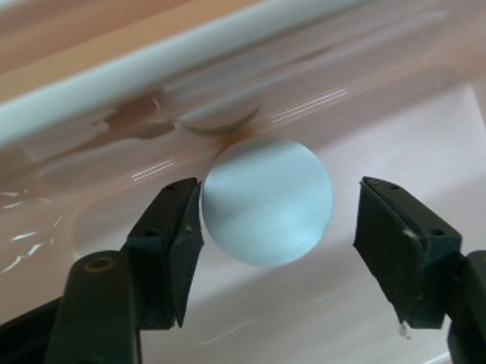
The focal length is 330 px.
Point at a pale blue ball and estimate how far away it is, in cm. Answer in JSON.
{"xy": [268, 203], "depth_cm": 9.1}
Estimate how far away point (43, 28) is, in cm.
13.5
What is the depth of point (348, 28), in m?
0.139
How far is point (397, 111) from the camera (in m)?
0.154
